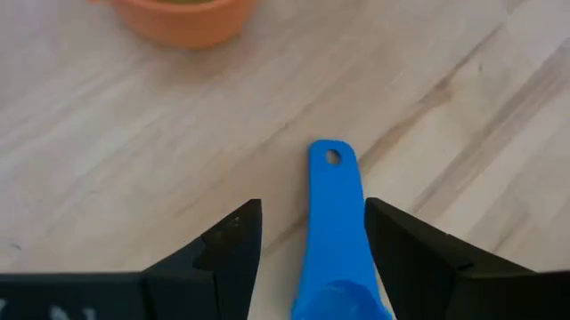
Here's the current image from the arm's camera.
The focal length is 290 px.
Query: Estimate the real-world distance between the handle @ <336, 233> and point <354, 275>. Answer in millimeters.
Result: 24 mm.
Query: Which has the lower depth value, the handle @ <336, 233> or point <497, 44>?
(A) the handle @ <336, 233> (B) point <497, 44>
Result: A
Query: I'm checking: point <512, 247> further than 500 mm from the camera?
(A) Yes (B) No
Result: B
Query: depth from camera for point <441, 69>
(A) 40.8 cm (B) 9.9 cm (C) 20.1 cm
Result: C
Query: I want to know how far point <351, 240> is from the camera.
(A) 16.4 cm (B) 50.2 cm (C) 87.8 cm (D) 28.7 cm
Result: A
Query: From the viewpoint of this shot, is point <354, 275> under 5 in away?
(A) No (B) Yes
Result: A
